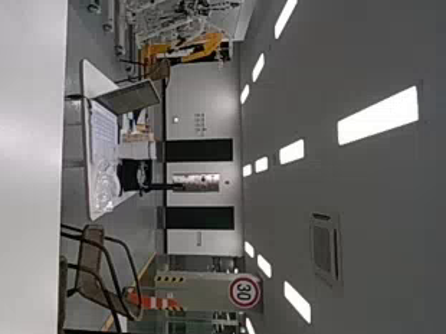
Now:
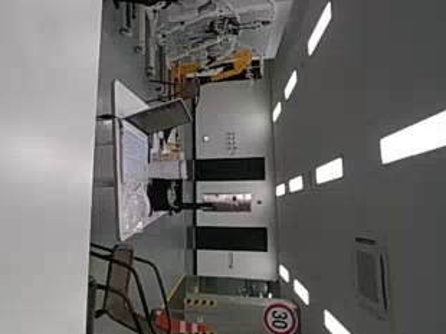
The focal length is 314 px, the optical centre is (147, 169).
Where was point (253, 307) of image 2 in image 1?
[220, 281]
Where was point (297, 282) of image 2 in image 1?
[260, 257]
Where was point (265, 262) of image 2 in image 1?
[231, 240]
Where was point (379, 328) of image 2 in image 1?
[330, 295]
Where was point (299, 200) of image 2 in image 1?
[265, 180]
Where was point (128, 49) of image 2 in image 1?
[97, 27]
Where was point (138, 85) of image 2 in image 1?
[108, 65]
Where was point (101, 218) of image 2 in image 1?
[71, 199]
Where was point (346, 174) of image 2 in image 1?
[307, 155]
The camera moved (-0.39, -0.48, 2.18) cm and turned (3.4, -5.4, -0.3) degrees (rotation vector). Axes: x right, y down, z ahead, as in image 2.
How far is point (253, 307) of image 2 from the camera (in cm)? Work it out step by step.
In image 1: (220, 281)
Lens distortion: small
Corrected for the turn = (220, 281) rotated by (-3.4, 5.4, 0.3) degrees = (253, 306)
Shift in y = 306 - 307 = -1 px, too small to triangulate
Depth by eye ≈ 744.0 cm
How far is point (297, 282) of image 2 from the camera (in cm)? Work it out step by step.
In image 1: (260, 257)
Lens distortion: small
Corrected for the turn = (260, 257) rotated by (-3.4, 5.4, 0.3) degrees = (297, 282)
Shift in x = 297 - 297 = 0 px, too small to triangulate
Depth by eye ≈ 741.3 cm
